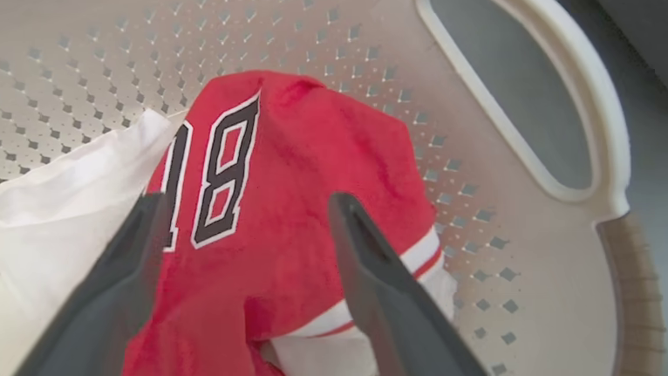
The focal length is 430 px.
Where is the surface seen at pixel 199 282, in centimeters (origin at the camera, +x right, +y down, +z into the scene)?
(-5.2, 3.7, 16.1)

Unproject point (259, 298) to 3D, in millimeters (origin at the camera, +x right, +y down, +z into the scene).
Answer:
(-27, 41, 157)

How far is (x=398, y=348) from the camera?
0.230ft

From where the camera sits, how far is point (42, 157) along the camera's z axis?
22.0 cm

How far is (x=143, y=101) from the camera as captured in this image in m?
0.231

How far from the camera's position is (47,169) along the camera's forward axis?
22.9 cm

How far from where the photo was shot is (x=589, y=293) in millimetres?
153

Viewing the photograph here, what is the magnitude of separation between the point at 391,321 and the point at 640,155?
401 mm

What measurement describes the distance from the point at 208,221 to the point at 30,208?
0.144 metres

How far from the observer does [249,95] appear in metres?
0.177

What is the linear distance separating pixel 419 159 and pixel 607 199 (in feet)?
0.254

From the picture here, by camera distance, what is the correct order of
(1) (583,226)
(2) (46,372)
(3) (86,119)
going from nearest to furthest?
(2) (46,372) < (1) (583,226) < (3) (86,119)

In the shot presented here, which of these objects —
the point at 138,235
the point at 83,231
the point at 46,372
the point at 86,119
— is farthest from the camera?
the point at 83,231

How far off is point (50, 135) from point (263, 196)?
13.8cm

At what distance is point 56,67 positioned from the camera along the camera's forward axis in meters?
0.175

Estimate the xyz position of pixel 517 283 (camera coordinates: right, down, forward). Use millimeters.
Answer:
(71, 37, 179)

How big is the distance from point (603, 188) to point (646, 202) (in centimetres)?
28.7

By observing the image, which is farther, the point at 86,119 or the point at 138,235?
the point at 86,119

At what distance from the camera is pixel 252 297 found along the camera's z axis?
0.515 feet

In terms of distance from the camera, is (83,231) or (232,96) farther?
(83,231)

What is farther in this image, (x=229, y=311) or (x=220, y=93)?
(x=220, y=93)

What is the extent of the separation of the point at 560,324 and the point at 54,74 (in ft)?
0.752

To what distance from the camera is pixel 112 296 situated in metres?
0.072
